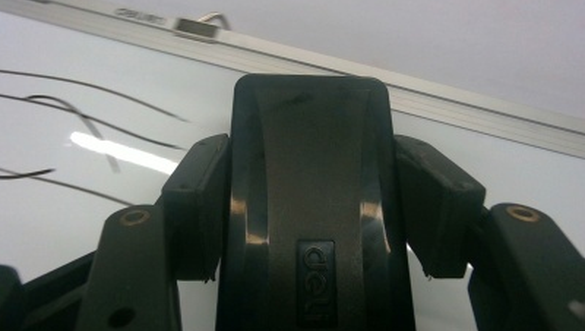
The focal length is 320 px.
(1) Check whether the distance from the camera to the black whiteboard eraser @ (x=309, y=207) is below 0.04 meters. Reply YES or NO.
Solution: NO
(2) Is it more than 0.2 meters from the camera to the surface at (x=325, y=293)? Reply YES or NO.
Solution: NO
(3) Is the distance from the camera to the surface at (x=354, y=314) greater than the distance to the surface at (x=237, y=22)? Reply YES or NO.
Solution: NO
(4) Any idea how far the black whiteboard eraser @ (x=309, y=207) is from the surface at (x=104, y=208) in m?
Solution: 0.080 meters
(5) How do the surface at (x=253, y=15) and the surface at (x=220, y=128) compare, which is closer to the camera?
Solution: the surface at (x=220, y=128)
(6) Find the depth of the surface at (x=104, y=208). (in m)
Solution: 0.115 meters
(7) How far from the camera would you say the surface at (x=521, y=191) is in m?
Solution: 0.127 meters
